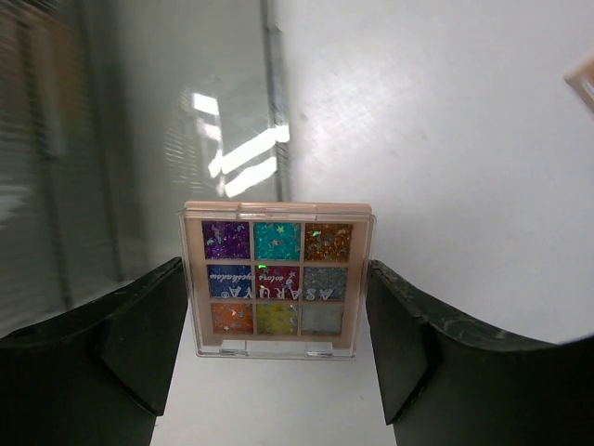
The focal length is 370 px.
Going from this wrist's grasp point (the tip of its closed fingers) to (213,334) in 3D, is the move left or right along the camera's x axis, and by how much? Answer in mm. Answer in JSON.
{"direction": "left", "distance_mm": 27}

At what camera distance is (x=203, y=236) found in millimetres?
135

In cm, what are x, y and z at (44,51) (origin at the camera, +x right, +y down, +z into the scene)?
(-13.2, -9.4, 19.4)

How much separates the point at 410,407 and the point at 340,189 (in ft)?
0.655

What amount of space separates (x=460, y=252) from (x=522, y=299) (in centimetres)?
5.7

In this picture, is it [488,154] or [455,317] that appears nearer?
[455,317]

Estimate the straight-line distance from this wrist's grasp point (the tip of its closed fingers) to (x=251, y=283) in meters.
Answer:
0.013

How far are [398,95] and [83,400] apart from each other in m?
0.259

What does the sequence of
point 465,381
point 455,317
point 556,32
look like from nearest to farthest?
point 465,381 < point 455,317 < point 556,32

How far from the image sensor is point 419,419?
0.084 m

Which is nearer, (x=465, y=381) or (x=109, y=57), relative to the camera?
(x=465, y=381)

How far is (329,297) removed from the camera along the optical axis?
146mm

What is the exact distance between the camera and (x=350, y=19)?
26.1cm

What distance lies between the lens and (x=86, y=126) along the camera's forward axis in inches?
8.69

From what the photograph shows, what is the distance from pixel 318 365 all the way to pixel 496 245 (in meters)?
0.163

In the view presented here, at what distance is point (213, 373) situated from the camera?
1.012 feet

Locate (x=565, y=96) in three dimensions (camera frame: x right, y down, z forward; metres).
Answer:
(0.188, -0.089, 0.246)

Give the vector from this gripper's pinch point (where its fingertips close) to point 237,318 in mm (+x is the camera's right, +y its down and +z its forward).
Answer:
(-17, 21, 1)

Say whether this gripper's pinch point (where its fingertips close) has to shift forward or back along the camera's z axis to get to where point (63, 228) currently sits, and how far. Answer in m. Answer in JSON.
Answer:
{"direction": "forward", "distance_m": 0.047}

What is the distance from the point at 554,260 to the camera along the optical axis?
259 mm

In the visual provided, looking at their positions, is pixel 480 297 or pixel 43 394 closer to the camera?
pixel 43 394

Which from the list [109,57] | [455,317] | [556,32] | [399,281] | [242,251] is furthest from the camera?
[109,57]

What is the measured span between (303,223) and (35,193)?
0.141 m

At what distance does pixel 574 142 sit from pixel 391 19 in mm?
154

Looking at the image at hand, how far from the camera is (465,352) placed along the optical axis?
0.061 m

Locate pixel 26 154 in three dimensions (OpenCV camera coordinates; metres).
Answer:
(-0.129, -0.035, 0.176)

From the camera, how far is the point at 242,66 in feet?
0.905
